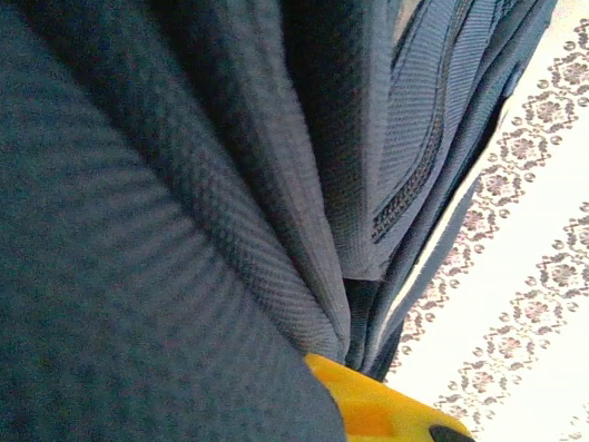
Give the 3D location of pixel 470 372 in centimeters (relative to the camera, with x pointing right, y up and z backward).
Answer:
(24.3, -20.9, -61.2)

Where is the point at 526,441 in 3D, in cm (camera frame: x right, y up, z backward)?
(30.2, -28.7, -57.8)

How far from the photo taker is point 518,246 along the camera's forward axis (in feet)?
1.989

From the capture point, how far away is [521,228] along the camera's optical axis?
60.8 cm

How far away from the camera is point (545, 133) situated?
60.8cm

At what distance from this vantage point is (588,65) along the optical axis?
596 millimetres

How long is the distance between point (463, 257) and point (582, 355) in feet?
0.608

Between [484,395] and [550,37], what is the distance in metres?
0.506

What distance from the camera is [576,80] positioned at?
600 mm

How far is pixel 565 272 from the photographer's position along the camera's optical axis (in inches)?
22.94

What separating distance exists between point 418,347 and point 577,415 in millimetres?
204

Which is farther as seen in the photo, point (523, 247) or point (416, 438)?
point (523, 247)

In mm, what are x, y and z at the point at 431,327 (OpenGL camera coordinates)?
(197, -154, -638)

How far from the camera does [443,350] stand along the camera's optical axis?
0.628 meters

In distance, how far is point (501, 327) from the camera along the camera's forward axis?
1.980ft

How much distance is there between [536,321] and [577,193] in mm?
178

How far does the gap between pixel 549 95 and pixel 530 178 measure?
12.0 centimetres

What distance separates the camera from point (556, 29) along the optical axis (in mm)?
614
